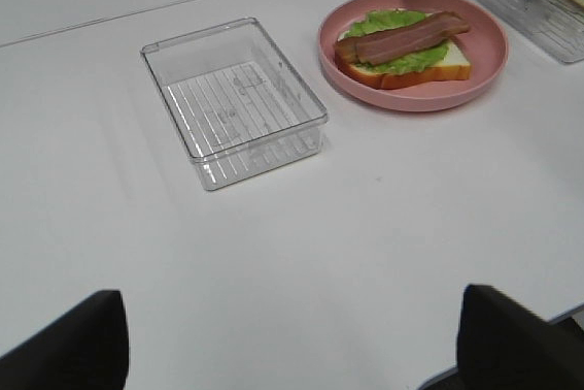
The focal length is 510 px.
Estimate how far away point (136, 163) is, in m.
0.500
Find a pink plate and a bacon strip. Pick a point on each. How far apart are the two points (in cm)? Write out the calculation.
Pink plate: pixel (484, 45), depth ~ 58.2 cm
Bacon strip: pixel (374, 49), depth ~ 55.1 cm
Offset across the image ~ 13.0 cm
Depth offset = 58.2 - 55.1 = 3.1 cm
Total distance = sqrt(offset across the image**2 + depth offset**2) = sqrt(13.0**2 + 3.1**2) = 13.4 cm
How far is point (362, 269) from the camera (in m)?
0.414
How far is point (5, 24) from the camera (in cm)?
67.2
